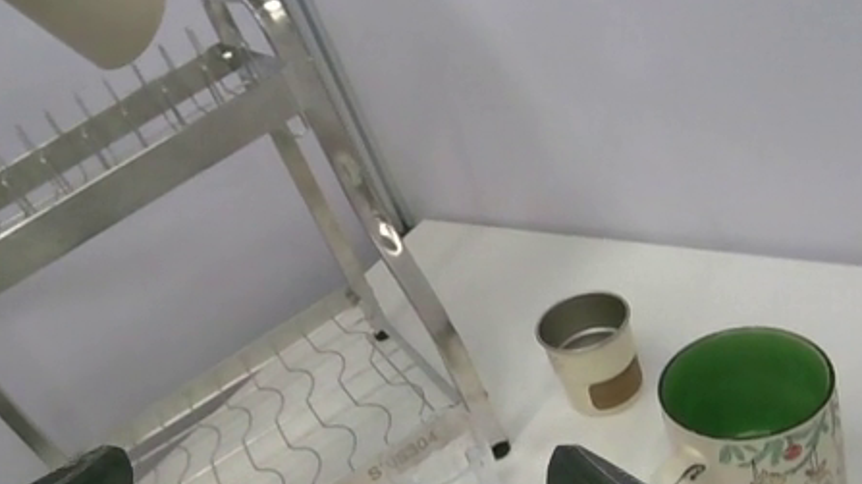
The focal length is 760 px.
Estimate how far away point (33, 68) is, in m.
0.775
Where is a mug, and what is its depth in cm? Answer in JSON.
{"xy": [749, 394], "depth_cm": 52.5}
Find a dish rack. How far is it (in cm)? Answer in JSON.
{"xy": [261, 448], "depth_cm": 73.9}
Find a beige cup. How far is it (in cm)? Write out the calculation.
Location: (585, 340)
Edges: (577, 295), (601, 412)
Size in the image = √((601 - 577)² + (412 - 295)²) = 119 px
Real size ≈ 10.2 cm
Depth = focal length · real size / size in the image = 760 · 10.2 / 119 = 65.1 cm
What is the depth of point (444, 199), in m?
1.012
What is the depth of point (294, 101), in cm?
49.6
